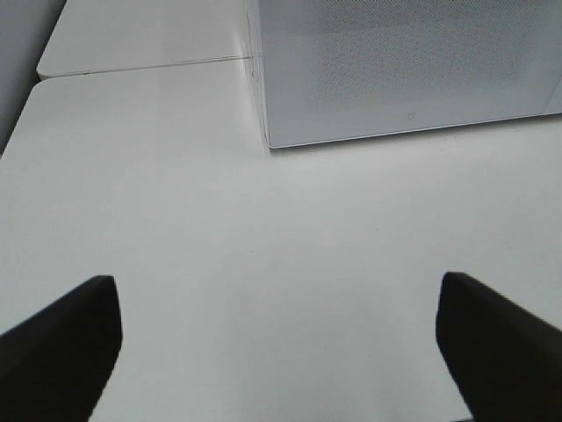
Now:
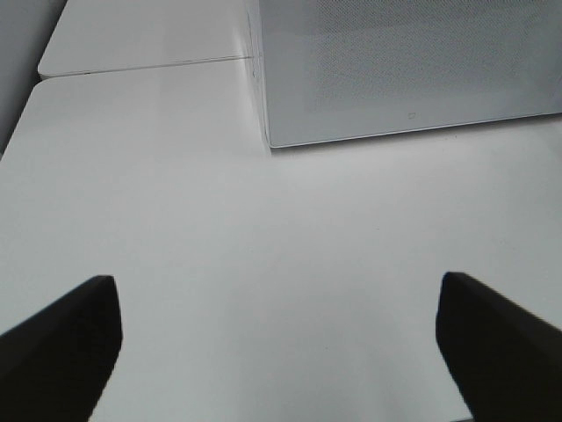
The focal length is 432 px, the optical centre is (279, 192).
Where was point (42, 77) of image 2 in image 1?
[42, 77]
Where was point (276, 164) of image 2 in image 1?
[276, 165]
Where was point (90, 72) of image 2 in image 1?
[89, 72]
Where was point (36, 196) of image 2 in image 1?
[35, 197]
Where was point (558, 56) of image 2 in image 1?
[558, 56]
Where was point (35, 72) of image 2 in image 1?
[34, 72]
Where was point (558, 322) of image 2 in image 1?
[558, 323]
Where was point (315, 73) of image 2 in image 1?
[315, 73]
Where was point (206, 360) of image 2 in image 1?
[206, 361]
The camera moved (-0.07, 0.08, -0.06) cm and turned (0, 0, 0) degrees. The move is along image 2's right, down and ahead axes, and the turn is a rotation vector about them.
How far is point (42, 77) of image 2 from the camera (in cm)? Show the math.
In image 1: (42, 77)
Lens distortion: small
Without the rotation = (42, 77) rotated by (0, 0, 0) degrees = (42, 77)
Parallax in x = 42 − 42 = 0 px, too small to triangulate
Depth by eye ≈ 69.7 cm
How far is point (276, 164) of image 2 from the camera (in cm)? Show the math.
In image 1: (276, 165)
Lens distortion: small
Without the rotation = (276, 165) rotated by (0, 0, 0) degrees = (276, 165)
Parallax in y = 165 − 164 = 1 px, too small to triangulate
Depth by eye ≈ 51.9 cm
